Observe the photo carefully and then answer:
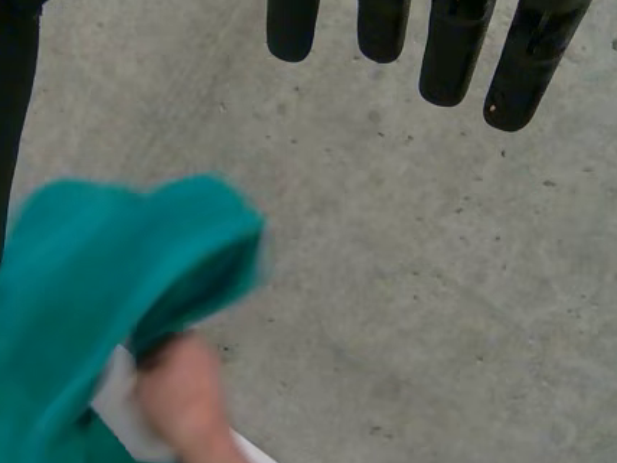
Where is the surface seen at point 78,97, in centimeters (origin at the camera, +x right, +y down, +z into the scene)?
(-28.6, -16.7, 69.5)

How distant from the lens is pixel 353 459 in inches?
26.49

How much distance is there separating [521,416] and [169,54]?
58.3cm

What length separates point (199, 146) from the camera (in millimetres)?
677

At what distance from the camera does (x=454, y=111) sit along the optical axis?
0.64 metres

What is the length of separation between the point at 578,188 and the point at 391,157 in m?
0.20

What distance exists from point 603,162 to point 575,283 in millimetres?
131

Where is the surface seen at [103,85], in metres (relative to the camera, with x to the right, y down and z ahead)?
(-0.253, -0.179, 0.689)

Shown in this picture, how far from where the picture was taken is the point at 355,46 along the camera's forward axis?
25.48 inches

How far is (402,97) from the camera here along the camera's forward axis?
643 mm

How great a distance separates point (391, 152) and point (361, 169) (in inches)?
1.51

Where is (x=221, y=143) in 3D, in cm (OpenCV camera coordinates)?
(-10.4, -10.4, 67.4)

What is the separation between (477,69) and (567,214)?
7.15 inches

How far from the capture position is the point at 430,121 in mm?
641

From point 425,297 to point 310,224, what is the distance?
155 millimetres

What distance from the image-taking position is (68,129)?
69.9 centimetres

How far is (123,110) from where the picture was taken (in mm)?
688

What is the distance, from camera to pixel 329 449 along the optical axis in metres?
0.68
